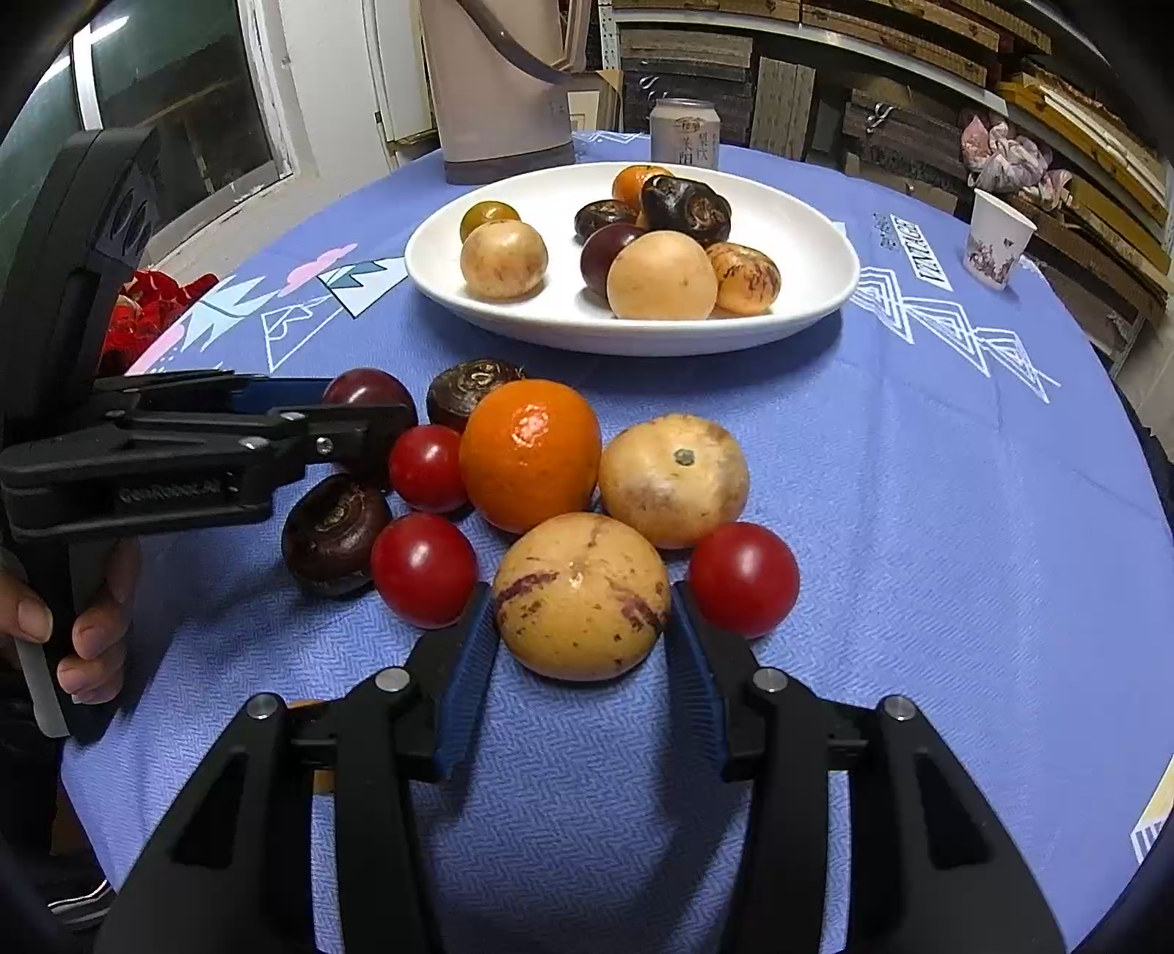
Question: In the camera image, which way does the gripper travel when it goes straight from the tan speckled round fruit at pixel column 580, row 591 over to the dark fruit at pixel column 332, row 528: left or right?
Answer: left

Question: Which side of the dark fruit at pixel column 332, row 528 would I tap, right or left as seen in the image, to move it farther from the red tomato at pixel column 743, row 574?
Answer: right

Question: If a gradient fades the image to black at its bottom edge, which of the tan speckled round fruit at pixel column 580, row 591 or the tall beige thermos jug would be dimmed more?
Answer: the tan speckled round fruit

